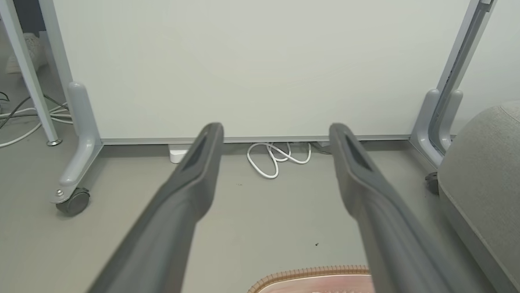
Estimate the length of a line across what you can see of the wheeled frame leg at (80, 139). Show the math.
Physical size: about 27.5 cm
Opposite edges: (69, 214), (88, 96)
Size in pixels = sqrt((88 - 69)^2 + (214 - 96)^2) = 120 px
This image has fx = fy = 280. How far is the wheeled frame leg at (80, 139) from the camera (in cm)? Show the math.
Distance = focal length * physical size / size in pixels = 280 * 27.5 / 120 = 64.2 cm
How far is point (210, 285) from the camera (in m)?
0.530
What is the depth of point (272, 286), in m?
0.394
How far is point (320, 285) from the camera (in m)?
0.421
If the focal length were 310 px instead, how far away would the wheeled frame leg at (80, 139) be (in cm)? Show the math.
Distance = focal length * physical size / size in pixels = 310 * 27.5 / 120 = 71.0 cm
